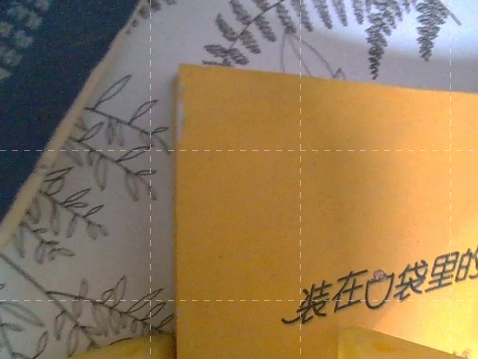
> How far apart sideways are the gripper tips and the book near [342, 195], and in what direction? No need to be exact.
2 centimeters right
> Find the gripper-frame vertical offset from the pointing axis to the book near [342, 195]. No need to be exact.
4 centimeters up
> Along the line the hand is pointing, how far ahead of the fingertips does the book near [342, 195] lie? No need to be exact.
1 centimeter
